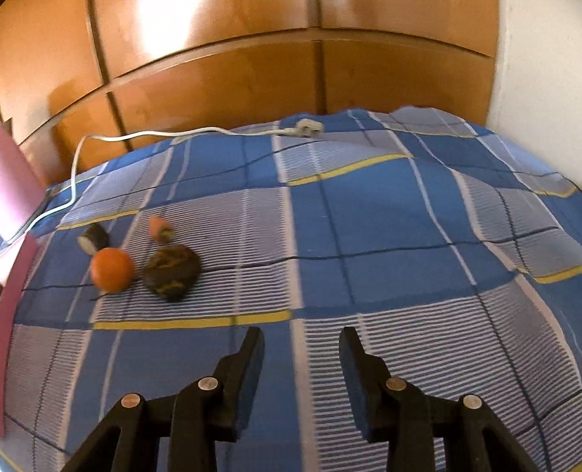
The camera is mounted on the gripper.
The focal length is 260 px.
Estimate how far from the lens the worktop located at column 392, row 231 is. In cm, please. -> Approximately 20.4 cm.
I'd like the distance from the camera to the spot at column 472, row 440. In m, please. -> Approximately 0.041 m.
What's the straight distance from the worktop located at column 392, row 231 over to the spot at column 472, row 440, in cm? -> Approximately 17.7 cm.
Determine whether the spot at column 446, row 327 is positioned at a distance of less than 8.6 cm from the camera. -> No.
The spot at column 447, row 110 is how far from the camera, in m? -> Approximately 0.429 m.
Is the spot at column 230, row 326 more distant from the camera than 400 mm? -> No.
